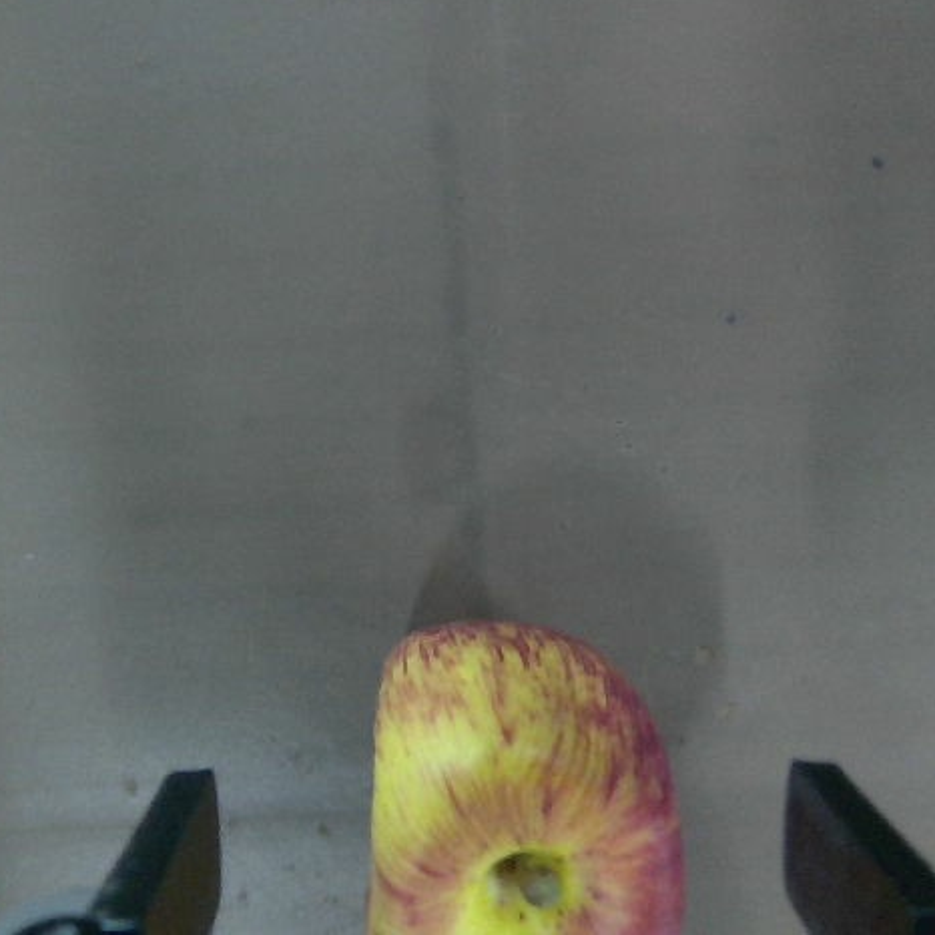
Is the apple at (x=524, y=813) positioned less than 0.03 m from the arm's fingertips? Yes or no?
yes
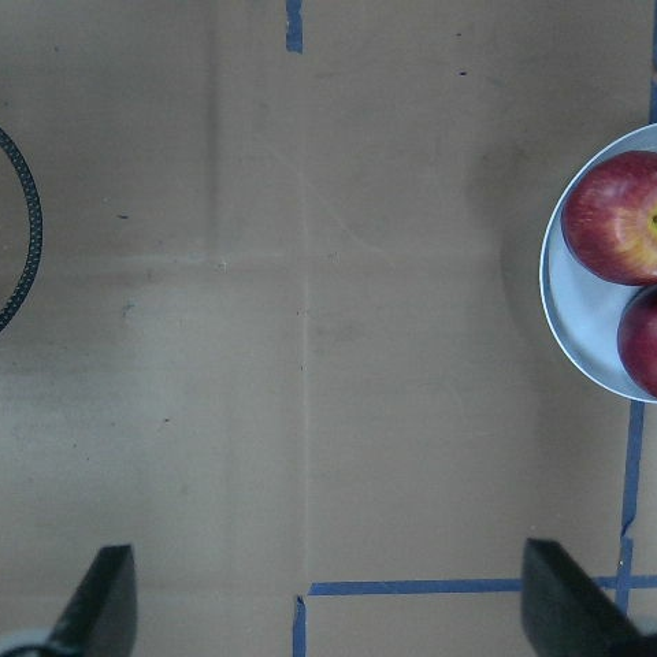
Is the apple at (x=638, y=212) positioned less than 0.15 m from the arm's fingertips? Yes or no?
no
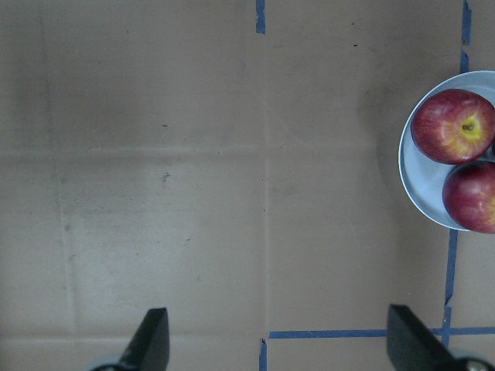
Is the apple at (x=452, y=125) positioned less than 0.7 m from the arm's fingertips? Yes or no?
yes
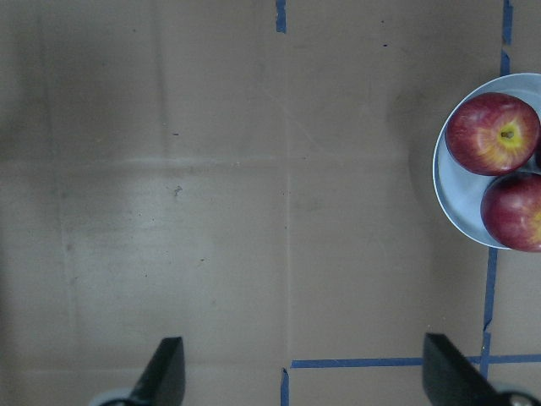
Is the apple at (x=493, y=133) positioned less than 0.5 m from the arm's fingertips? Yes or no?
yes
